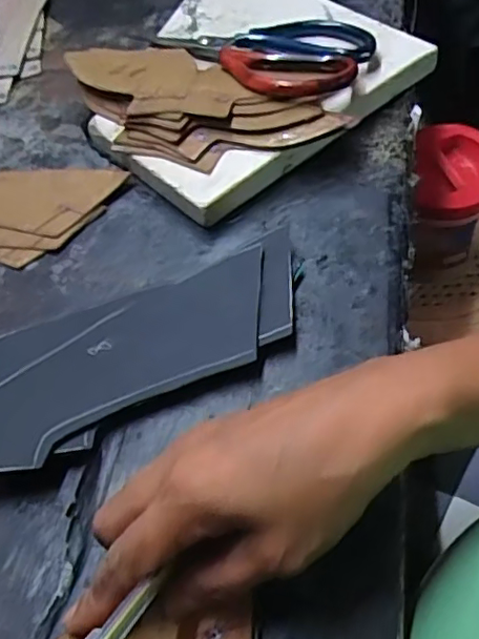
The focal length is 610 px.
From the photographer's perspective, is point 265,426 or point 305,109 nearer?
point 265,426

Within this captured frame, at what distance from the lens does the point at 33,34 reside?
0.535m

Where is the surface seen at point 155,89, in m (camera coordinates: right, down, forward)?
(-0.057, -0.157, 0.429)

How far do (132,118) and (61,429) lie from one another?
0.221 metres

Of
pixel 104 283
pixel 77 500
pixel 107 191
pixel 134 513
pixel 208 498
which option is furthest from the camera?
pixel 107 191

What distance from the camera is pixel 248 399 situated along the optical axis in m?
0.318

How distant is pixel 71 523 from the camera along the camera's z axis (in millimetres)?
285

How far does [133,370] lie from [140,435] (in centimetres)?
3.4

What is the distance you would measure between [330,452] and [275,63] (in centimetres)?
31.5

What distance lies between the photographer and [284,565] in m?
0.214

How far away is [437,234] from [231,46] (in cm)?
34.2

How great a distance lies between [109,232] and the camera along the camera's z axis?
405mm

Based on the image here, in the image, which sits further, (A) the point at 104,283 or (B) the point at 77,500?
(A) the point at 104,283

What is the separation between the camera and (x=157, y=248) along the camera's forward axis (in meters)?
0.392

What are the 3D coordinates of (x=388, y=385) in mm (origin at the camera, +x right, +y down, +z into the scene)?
(57, 25, 233)

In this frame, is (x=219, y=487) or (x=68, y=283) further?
(x=68, y=283)

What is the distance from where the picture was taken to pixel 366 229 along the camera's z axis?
384mm

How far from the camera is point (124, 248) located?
39.5cm

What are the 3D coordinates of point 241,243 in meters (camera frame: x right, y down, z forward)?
(0.001, -0.047, 0.380)

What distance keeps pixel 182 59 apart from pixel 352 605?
382mm

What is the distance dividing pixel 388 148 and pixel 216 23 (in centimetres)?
18.4

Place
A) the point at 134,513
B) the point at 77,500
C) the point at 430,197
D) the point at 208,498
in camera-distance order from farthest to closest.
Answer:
the point at 430,197
the point at 77,500
the point at 134,513
the point at 208,498

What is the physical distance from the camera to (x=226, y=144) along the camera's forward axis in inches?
15.89
